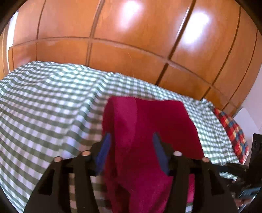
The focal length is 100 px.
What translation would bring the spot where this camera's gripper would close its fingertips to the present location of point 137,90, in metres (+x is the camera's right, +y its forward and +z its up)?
(0.026, 0.266, 0.110)

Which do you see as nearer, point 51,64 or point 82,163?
point 82,163

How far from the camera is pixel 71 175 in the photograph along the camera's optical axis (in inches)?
5.16

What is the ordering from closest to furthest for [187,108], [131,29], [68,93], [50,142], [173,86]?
1. [50,142]
2. [68,93]
3. [131,29]
4. [187,108]
5. [173,86]

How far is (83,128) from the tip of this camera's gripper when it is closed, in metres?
0.138

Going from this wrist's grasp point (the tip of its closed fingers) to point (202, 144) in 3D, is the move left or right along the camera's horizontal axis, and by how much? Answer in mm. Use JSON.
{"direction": "right", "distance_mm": 292}

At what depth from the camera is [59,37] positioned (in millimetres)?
337

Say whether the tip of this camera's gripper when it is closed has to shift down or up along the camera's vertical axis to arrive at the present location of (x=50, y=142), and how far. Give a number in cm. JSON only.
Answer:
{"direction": "down", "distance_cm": 3.9}

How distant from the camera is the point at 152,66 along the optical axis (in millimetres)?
493

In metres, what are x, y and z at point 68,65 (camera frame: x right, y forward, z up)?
(-0.301, 0.387, 0.216)

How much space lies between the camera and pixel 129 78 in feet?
1.450

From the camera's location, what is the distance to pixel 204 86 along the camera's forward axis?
553 mm

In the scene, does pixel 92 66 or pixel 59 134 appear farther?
pixel 92 66

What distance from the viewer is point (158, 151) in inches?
3.62

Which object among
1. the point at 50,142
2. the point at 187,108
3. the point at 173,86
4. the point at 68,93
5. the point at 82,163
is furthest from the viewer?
the point at 173,86

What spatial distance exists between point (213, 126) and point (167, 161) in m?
0.559

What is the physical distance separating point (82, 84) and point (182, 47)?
512 mm

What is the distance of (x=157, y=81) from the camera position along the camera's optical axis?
0.550m

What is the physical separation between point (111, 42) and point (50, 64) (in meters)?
0.340

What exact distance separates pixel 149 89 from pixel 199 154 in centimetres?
32.8

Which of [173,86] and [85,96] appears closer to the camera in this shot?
[85,96]

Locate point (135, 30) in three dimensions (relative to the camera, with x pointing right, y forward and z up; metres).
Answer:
(0.025, 0.363, 0.373)

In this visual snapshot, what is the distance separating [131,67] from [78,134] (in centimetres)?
42.7

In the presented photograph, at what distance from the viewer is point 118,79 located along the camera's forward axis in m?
0.409

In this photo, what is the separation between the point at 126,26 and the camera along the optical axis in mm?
348

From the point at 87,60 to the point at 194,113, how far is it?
620mm

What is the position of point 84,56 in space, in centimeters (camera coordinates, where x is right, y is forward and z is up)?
(-24.5, 43.9, 28.0)
